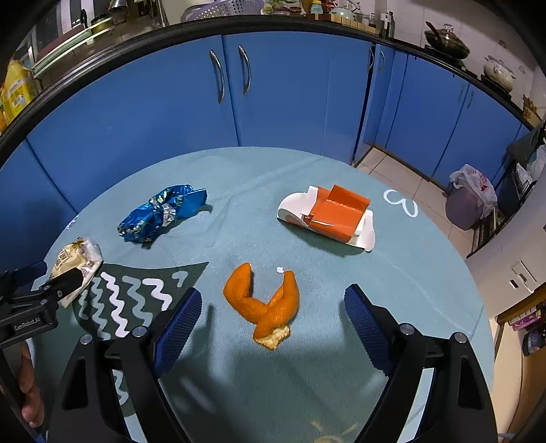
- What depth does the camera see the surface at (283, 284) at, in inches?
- 5.7 inches
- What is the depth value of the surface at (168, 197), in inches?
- 6.7 inches
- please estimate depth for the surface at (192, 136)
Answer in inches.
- 14.0 inches
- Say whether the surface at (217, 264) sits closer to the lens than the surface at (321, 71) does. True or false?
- true
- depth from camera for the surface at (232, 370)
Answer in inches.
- 4.3 inches
